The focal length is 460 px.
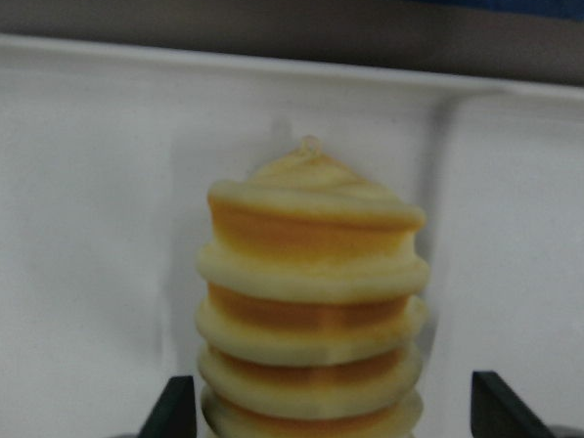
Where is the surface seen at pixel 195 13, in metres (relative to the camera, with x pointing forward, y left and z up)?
(0.129, 0.027, 0.058)

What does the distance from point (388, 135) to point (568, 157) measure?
5.5cm

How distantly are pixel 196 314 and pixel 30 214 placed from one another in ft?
0.22

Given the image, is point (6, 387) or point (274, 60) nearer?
point (274, 60)

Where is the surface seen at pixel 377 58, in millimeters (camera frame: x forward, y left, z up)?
(131, -25, 47)

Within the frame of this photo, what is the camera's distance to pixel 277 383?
115mm

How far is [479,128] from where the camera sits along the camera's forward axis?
0.442ft

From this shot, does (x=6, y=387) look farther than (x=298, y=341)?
Yes

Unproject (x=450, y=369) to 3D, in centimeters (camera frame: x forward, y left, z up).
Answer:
(16.0, -5.6, -5.3)

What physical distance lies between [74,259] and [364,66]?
0.367 ft

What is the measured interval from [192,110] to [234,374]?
0.08 meters

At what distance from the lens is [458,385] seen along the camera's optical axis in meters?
0.16

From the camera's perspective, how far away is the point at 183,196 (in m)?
0.14

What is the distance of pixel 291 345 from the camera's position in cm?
11.0

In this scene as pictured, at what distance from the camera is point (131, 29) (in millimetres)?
131

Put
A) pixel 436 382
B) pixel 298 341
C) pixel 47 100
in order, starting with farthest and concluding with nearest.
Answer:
pixel 436 382, pixel 47 100, pixel 298 341

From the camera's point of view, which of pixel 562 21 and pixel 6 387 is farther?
pixel 6 387

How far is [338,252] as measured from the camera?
0.355 ft

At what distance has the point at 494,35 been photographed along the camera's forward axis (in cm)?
12.9

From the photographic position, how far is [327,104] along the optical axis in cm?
13.4

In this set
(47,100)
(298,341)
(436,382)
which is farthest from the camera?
(436,382)

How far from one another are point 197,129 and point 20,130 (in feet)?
0.18

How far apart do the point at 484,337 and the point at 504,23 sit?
0.10 m
